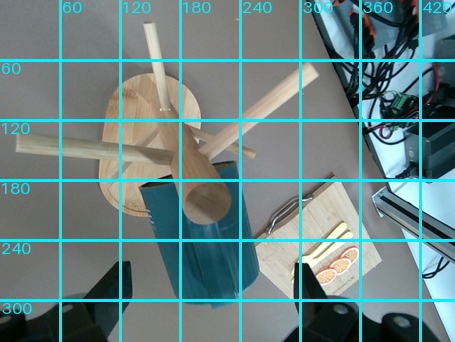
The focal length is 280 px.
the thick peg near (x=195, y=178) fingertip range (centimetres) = 7
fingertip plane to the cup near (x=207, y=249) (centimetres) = 1
